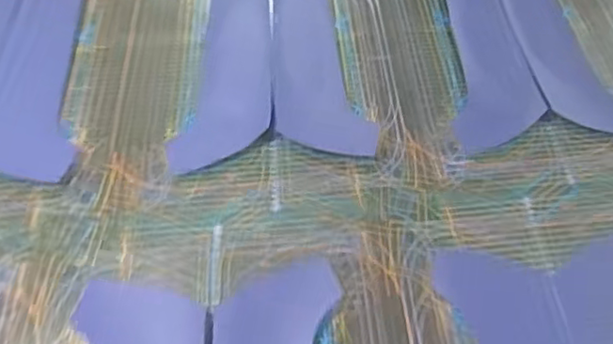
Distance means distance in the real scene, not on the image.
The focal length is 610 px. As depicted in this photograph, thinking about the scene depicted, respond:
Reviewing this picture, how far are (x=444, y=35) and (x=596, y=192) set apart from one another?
37.5 centimetres

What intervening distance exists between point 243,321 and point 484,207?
342 millimetres

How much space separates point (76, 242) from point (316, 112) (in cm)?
35.2

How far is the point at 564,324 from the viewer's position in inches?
26.37

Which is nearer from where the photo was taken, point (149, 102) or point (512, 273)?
point (512, 273)

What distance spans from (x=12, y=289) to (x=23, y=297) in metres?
0.02

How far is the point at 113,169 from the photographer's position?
847 mm

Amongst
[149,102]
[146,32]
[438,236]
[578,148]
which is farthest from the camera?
[146,32]

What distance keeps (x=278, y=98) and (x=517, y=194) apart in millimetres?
371

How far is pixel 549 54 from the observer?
96.0 cm

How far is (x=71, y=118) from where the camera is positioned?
914mm

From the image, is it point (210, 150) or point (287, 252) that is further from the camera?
point (210, 150)

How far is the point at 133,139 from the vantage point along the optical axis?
88.7 cm

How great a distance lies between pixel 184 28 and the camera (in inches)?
40.29

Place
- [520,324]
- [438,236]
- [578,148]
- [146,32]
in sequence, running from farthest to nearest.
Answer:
[146,32]
[578,148]
[438,236]
[520,324]

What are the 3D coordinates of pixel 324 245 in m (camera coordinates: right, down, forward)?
(0.024, 0.090, 0.755)

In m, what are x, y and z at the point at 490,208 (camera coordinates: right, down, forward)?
(0.240, 0.047, 0.776)

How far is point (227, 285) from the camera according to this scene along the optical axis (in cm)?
73.3

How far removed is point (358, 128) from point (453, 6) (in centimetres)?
34.3

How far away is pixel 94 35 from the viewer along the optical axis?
3.362 ft

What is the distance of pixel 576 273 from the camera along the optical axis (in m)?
0.71

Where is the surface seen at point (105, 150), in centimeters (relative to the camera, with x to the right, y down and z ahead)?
(-26.5, -2.9, 87.1)

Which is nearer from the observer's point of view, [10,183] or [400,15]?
[10,183]
